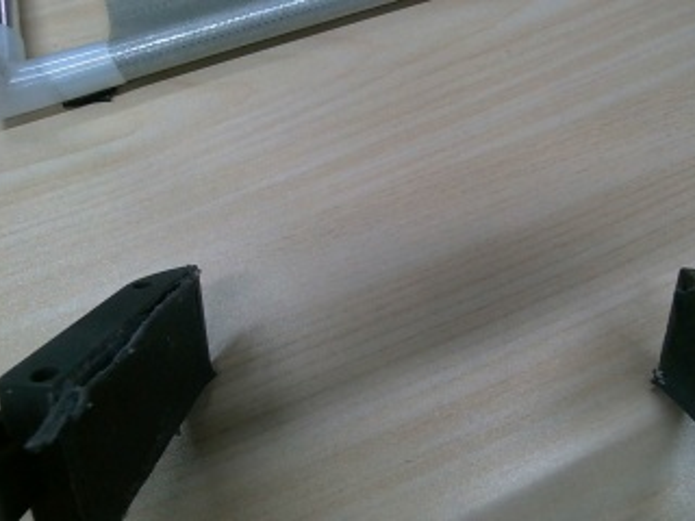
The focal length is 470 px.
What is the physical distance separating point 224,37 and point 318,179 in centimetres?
5.2

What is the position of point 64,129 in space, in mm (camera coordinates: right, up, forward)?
(-79, 37, 138)

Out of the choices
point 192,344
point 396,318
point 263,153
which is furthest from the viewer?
point 263,153

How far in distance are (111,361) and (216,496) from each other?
4.3cm

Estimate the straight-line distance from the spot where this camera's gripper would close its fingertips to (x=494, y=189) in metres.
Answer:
0.032

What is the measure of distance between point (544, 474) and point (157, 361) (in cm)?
7.5

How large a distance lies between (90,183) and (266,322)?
0.207 feet

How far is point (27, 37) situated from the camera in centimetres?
15.6

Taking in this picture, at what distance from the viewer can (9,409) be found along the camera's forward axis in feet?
0.198

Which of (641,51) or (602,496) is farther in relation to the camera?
(641,51)

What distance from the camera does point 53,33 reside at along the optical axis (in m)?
0.156

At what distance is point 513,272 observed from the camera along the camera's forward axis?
109 millimetres

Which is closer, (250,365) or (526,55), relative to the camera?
(250,365)

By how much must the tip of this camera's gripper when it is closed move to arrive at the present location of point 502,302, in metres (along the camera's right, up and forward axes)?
(0.016, -0.002, -0.006)

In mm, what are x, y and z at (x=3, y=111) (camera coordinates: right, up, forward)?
(-90, 39, 132)

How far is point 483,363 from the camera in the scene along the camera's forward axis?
0.101 metres

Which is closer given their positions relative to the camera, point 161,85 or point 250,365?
point 250,365

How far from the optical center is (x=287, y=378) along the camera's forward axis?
0.104 metres

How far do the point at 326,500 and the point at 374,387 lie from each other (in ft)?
0.078

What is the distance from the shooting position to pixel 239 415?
0.332 ft

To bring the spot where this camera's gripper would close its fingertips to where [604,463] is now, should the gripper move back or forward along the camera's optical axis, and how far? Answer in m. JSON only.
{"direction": "back", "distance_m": 0.022}

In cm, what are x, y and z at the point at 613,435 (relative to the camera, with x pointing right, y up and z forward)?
(5.5, -3.6, 9.2)

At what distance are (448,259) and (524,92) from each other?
5.9cm

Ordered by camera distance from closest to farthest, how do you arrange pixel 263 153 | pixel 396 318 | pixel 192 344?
pixel 192 344 < pixel 396 318 < pixel 263 153

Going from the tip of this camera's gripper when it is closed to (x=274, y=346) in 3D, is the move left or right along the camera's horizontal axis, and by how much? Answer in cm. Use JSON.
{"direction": "left", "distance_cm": 3.6}

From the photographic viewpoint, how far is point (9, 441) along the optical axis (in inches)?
2.42

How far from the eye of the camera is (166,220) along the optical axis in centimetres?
12.3
